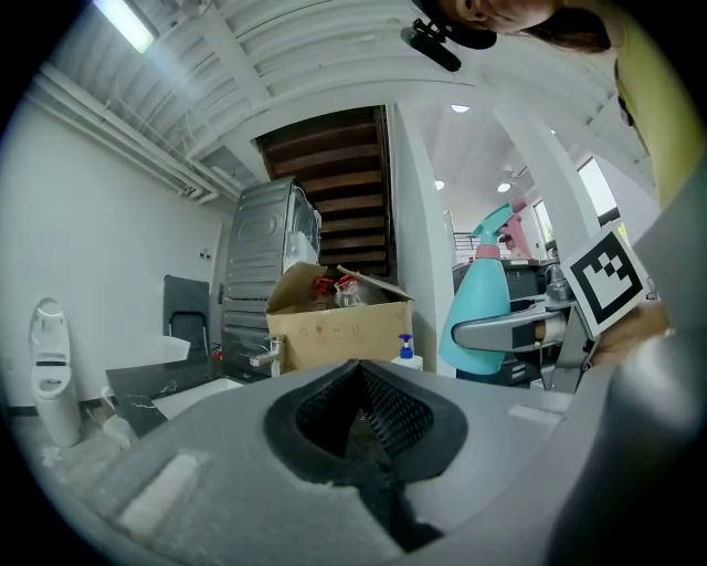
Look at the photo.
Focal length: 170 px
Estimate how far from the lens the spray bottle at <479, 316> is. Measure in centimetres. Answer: 15 centimetres.
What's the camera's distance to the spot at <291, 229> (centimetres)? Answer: 98 centimetres.
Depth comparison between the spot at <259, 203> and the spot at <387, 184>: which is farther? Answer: The spot at <387, 184>.
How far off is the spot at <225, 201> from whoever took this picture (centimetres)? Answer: 220 centimetres.
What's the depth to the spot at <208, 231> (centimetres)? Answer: 193 centimetres.
